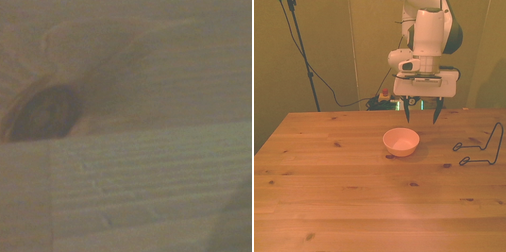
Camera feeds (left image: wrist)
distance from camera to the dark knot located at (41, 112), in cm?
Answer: 24.0 centimeters, roughly.
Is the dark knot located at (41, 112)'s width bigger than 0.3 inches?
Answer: Yes
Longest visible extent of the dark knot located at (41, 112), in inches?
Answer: 1.0 inches.
